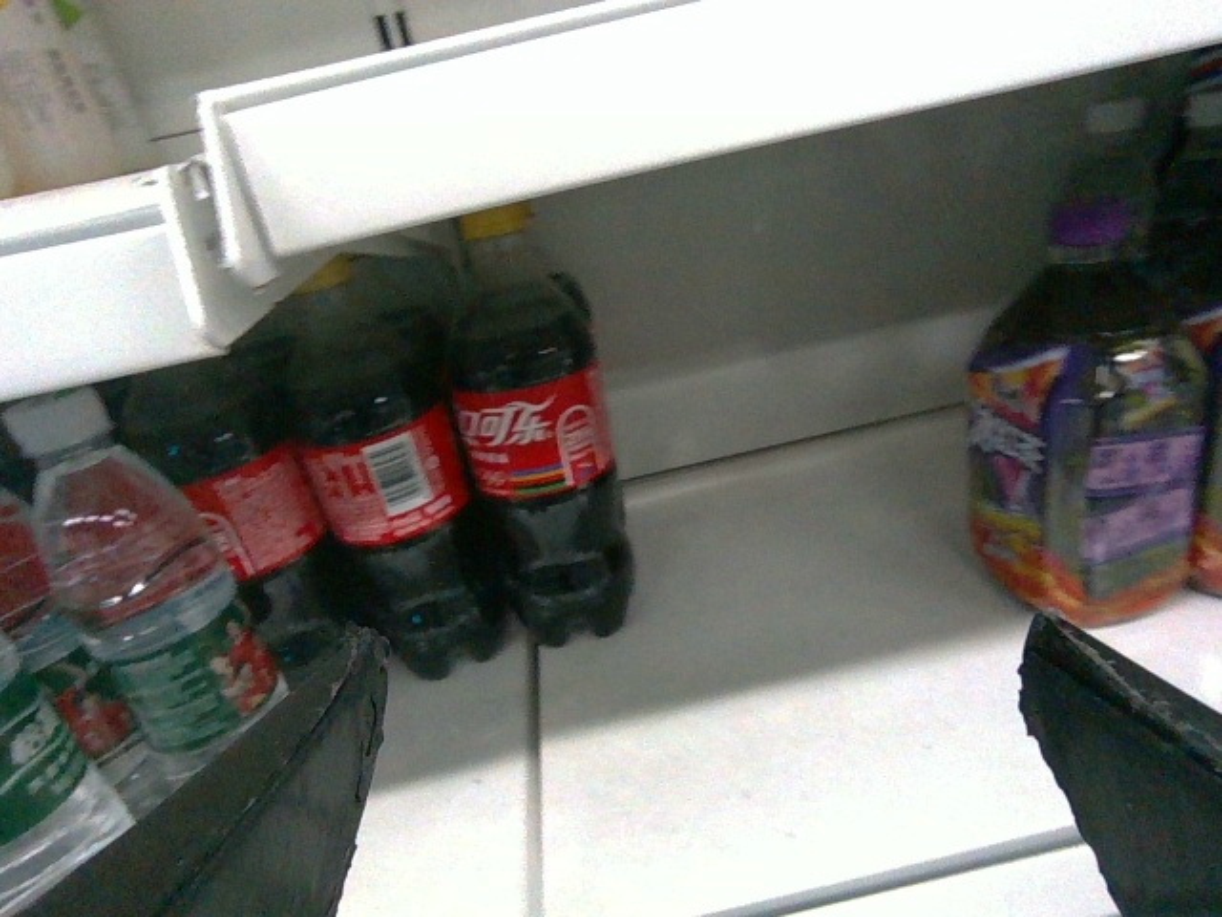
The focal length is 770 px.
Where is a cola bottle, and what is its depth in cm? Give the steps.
Location: (524, 362)
Edge pixels: (463, 441), (605, 410)
Size in pixels = sqrt((605 - 463)**2 + (441 - 410)**2) = 145 px
Actual size ~ 7.5 cm
Depth = focal length * actual size / size in pixels = 770 * 7.5 / 145 = 39.8 cm
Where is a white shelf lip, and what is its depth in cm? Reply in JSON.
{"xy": [430, 132], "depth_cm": 15.4}
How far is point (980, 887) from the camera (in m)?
0.28
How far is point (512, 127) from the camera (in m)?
0.15
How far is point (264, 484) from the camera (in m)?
0.38
